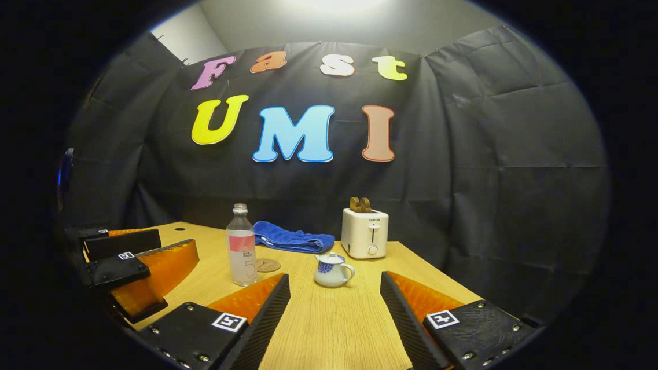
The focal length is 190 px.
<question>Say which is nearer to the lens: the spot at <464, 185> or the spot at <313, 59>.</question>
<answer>The spot at <464, 185></answer>
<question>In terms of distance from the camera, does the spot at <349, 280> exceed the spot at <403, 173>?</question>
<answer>No</answer>
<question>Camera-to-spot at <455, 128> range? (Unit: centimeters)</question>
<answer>About 67.6 cm</answer>
